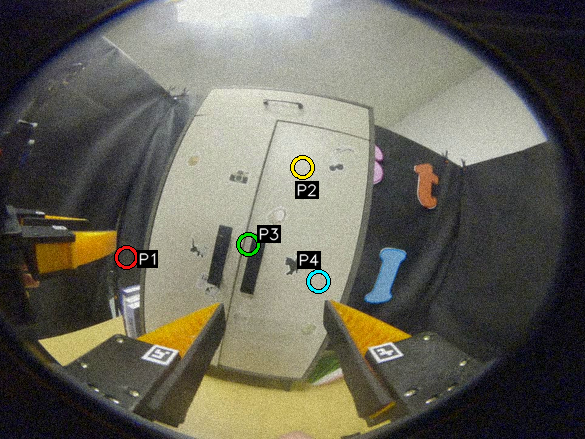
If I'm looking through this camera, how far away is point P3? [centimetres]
42.5

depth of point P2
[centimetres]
45.4

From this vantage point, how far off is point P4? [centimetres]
42.4

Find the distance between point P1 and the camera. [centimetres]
70.9

